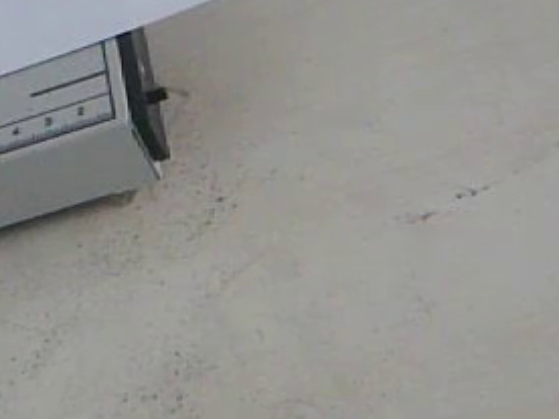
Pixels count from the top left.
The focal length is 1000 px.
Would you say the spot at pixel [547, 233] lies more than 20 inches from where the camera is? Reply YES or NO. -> NO
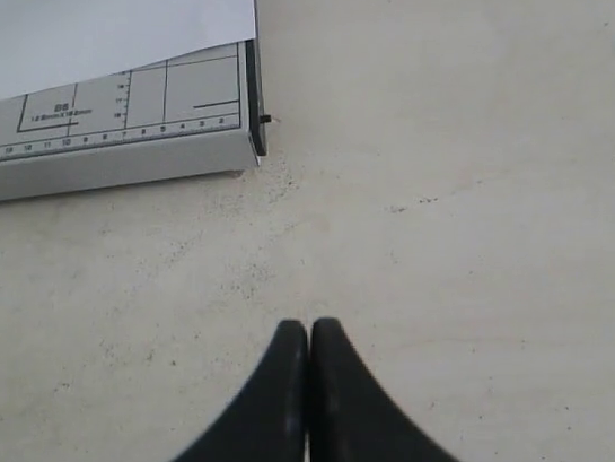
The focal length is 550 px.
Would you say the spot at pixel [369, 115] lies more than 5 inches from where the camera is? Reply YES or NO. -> YES
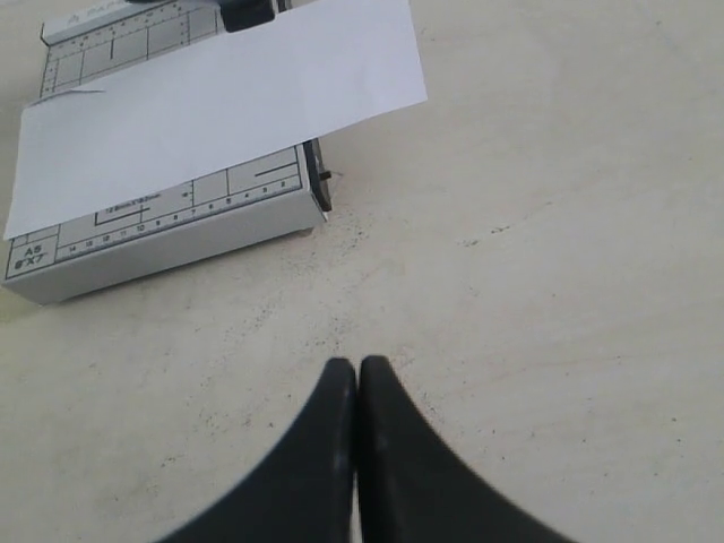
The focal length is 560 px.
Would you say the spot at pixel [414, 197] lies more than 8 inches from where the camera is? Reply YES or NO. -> YES
